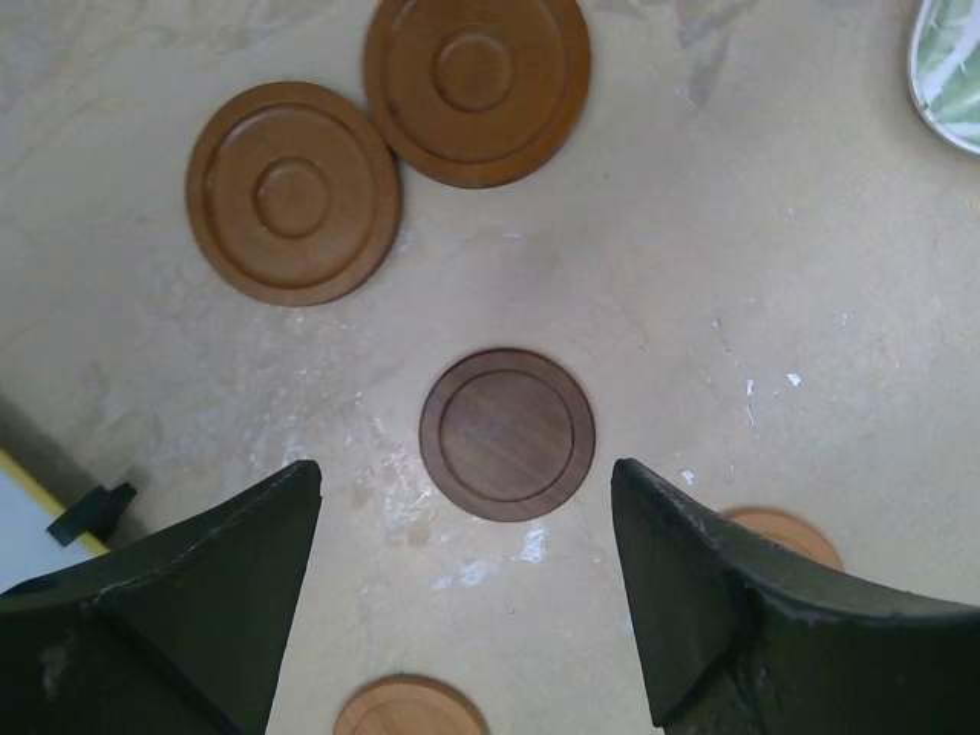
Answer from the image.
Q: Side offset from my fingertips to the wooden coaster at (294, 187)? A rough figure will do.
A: 9 cm left
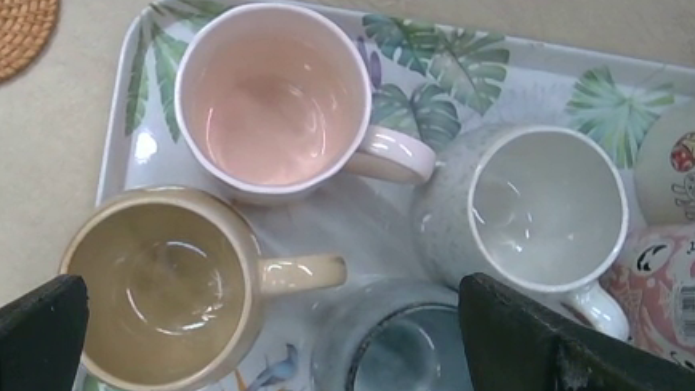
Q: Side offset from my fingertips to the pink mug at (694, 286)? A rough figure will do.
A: 18 cm right
